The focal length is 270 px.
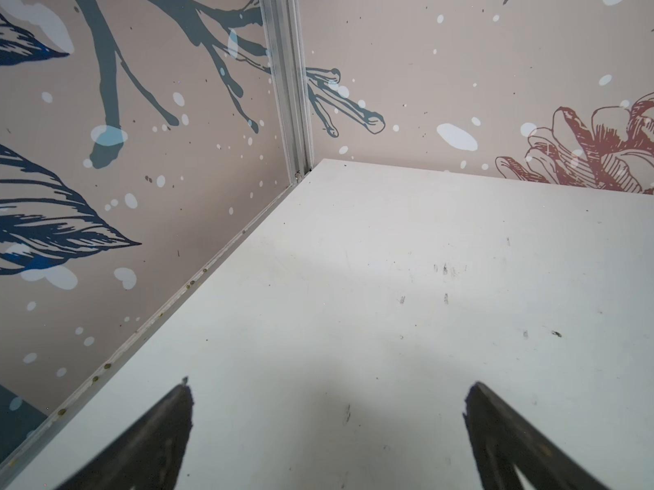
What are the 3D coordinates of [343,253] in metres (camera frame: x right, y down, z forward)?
(0.020, 0.009, 0.316)

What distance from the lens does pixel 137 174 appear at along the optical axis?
28.6cm

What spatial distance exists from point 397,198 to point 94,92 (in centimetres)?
34.6

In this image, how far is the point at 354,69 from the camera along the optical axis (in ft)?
1.405

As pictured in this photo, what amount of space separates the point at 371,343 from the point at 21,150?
304 mm

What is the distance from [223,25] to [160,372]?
37.3 centimetres

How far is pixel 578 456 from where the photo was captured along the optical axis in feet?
0.544

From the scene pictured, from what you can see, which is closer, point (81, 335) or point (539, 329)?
point (539, 329)

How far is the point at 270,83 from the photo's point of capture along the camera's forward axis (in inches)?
17.45

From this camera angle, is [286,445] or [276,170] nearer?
[286,445]

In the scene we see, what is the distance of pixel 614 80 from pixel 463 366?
378 mm

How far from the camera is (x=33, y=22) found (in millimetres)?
198

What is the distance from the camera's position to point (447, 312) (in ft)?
0.810

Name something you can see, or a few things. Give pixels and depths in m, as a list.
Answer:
- white table (404, 297): 0.263 m

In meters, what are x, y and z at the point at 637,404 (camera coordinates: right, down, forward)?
(0.205, 0.098, 0.183)

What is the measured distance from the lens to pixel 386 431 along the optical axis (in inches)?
7.22

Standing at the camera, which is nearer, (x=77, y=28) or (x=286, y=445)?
(x=286, y=445)

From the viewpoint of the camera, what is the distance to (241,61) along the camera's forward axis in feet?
1.243
